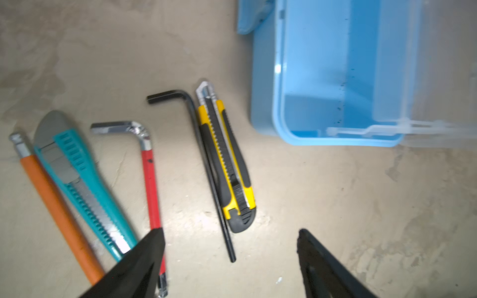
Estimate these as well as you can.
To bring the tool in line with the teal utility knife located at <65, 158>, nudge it left.
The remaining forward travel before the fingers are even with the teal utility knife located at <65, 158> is 69 mm.
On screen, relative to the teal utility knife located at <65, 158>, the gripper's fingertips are lower.
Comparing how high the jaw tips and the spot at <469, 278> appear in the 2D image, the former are higher.
